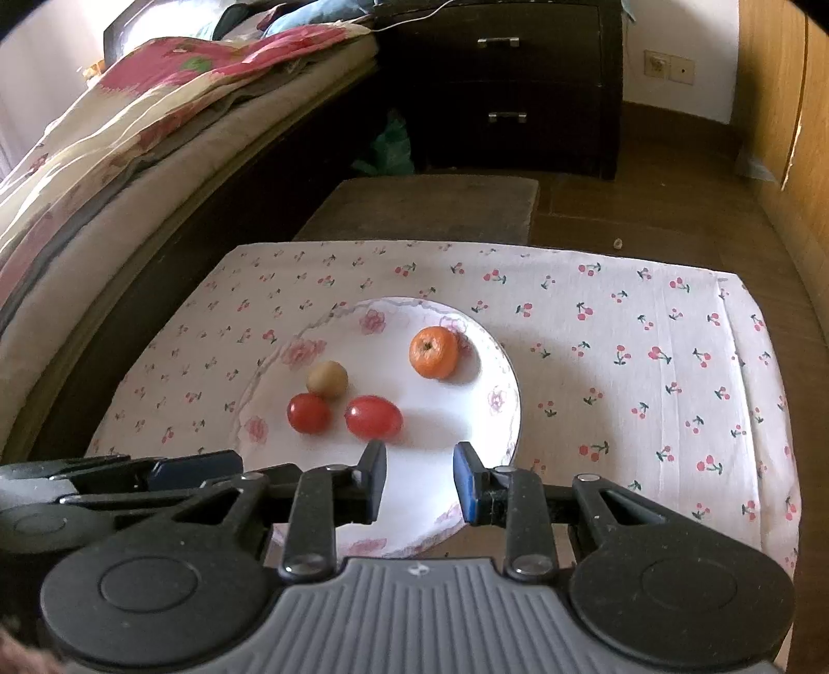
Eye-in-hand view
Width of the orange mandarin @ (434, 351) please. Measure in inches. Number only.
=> 1.4
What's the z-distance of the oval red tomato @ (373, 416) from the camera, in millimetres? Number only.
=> 227
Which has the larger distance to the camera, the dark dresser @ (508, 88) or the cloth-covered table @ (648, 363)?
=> dark dresser
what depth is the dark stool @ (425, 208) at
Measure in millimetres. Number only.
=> 423
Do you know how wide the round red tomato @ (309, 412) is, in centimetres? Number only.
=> 3.1
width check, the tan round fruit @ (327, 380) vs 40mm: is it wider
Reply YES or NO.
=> NO
